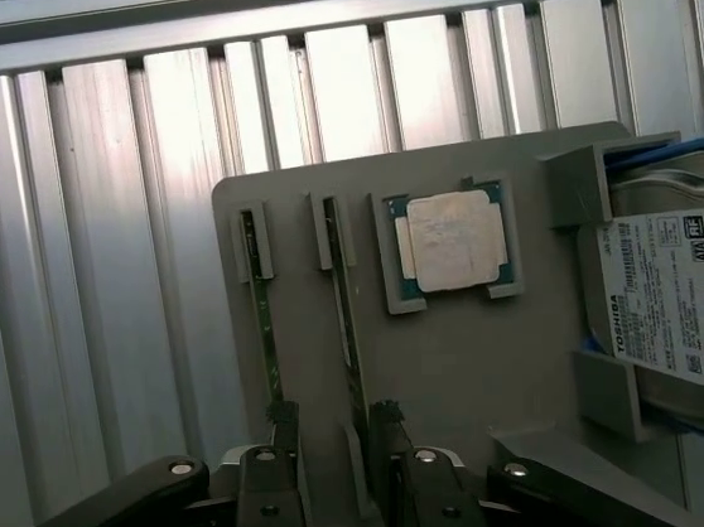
1. Suppose a light puff of air blows the square silver processor chip located at 449,240 slightly toward the camera's left. Do the square silver processor chip located at 449,240 and the hard drive located at 654,291 end up further apart or closer together?
further apart
2. Pushing it away from the image centre, which direction does the holder located at 464,367 go: right or left?
right
3. If a laser pointer's dot moved from the hard drive located at 654,291 to the square silver processor chip located at 449,240 on a screen displaying this picture, would it travel right or left?
left
4. If each half of the frame held a separate inventory, which half's inventory, left or right, would be missing the holder located at 464,367?
left
